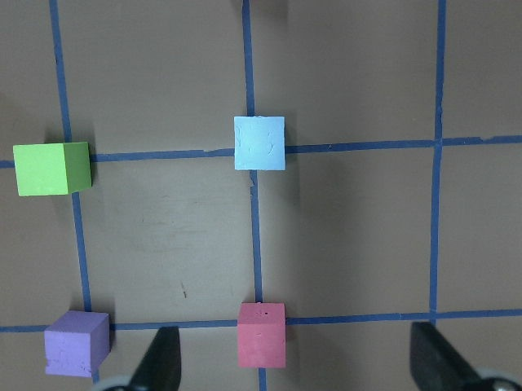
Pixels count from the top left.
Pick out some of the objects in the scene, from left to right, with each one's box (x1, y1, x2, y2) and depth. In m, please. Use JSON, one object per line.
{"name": "green cube", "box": [13, 142, 91, 196], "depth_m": 0.446}
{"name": "purple cube", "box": [44, 311, 109, 377], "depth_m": 0.486}
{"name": "light blue cube", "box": [234, 116, 285, 170], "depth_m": 0.451}
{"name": "pink cube", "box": [237, 303, 285, 368], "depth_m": 0.481}

